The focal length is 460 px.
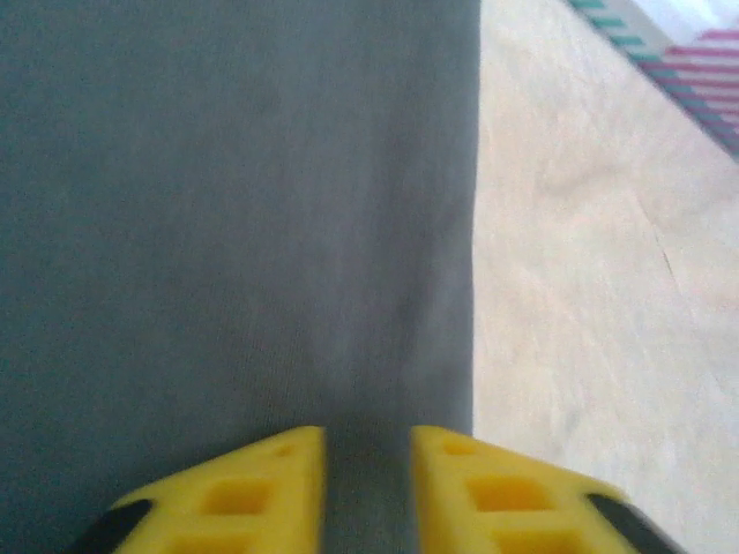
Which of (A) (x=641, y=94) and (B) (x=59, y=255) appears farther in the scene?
(A) (x=641, y=94)

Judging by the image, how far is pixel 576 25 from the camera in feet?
0.45

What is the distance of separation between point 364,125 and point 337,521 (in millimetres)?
85

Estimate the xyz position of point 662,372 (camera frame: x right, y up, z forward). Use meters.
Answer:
(0.105, -0.033, 0.157)

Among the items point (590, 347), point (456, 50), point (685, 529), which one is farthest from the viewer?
point (685, 529)

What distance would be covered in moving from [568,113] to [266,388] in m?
0.12

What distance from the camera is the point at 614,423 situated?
145mm

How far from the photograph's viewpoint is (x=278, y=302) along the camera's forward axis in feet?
0.29

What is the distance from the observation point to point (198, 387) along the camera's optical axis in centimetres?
8.2

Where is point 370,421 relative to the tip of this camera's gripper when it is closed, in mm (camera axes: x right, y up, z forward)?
(1, 4, 7)

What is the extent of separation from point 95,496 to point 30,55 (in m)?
0.07

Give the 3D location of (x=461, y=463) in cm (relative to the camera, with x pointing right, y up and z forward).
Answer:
(1.6, -3.0, 7.3)

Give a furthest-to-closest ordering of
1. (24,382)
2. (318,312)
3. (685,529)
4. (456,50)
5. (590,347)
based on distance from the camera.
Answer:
(685,529)
(590,347)
(456,50)
(318,312)
(24,382)

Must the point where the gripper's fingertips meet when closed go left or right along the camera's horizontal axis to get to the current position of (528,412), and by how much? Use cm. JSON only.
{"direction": "right", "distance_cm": 4.6}

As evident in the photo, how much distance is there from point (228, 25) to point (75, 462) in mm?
83

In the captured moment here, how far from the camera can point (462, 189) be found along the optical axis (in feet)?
0.37

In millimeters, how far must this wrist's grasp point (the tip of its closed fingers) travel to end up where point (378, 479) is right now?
10

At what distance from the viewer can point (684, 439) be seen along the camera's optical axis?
16.4cm

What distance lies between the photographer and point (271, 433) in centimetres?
8.8

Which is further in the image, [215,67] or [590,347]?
[590,347]

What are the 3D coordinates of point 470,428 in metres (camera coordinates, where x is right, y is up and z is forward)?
(0.027, -0.038, 0.115)

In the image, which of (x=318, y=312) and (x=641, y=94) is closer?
(x=318, y=312)

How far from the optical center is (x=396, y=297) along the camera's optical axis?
103 millimetres

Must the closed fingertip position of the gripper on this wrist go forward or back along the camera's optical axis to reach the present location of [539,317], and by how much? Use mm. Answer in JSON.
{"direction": "forward", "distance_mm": 36}

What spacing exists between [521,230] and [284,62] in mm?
75

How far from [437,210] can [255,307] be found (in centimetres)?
4.9

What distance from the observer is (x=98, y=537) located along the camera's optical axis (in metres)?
0.06
